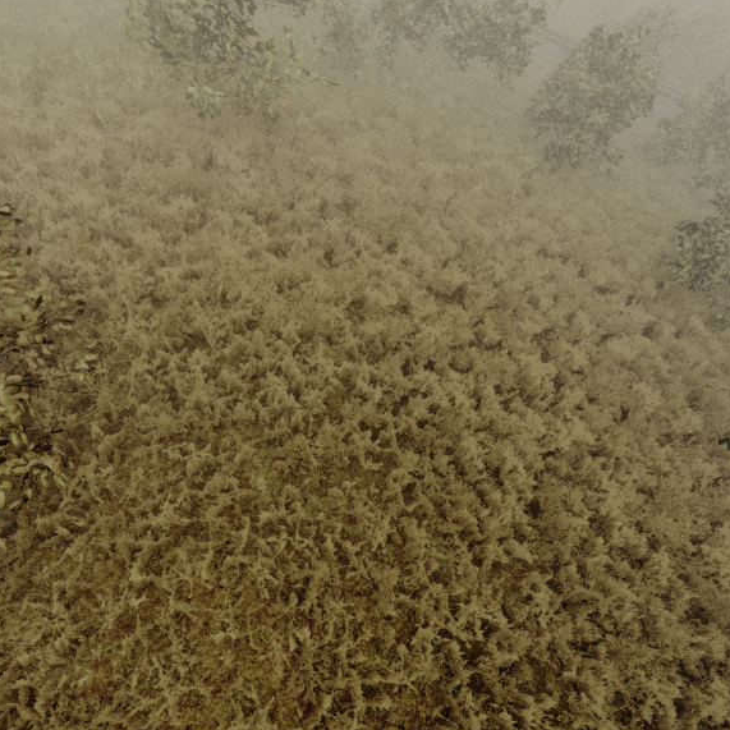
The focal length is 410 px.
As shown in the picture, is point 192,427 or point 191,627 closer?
point 191,627

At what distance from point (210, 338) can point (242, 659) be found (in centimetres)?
430

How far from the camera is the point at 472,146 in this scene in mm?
12187

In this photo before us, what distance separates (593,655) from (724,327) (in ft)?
32.3

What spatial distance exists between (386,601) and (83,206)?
26.1ft

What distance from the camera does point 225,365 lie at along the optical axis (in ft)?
21.2

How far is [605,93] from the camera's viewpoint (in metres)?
11.8

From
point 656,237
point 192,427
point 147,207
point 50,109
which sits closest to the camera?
point 192,427

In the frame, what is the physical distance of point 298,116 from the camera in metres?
10.8

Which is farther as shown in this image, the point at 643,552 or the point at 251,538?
the point at 643,552

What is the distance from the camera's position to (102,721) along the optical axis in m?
3.90

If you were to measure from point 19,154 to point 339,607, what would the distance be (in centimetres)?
933

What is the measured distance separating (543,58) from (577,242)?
14.1m

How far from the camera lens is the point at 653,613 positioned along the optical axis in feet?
18.1

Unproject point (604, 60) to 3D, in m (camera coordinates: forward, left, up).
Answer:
(11.72, -6.99, 8.93)

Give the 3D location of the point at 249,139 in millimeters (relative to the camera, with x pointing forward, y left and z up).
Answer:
(9163, 2634, 5146)

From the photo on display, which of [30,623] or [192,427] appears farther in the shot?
[192,427]

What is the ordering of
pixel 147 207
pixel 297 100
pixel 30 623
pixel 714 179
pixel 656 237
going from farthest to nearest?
pixel 714 179, pixel 656 237, pixel 297 100, pixel 147 207, pixel 30 623

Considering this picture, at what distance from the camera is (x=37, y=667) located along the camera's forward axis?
4239 millimetres

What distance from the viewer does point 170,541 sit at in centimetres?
512

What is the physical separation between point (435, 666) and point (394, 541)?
1482mm

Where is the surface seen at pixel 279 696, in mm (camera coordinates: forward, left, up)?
(4627, 950, -3641)

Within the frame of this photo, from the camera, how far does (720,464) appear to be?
26.7 ft
